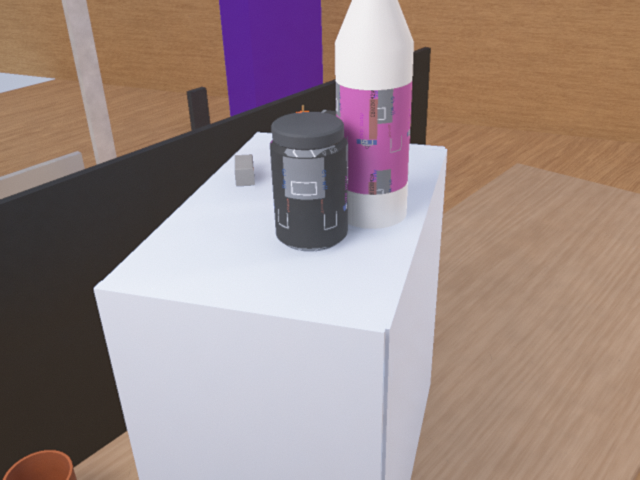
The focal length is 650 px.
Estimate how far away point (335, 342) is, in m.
0.556
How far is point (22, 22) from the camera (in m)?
5.113
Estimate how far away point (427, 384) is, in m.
1.028
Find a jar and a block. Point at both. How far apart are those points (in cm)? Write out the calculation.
Jar: at (309, 180), depth ~ 61.0 cm
Block: at (244, 170), depth ~ 78.5 cm
Offset in the image plane ~ 8.6 cm
Depth offset = 78.5 - 61.0 = 17.5 cm
Total distance = sqrt(offset in the image plane**2 + depth offset**2) = sqrt(8.6**2 + 17.5**2) = 19.5 cm
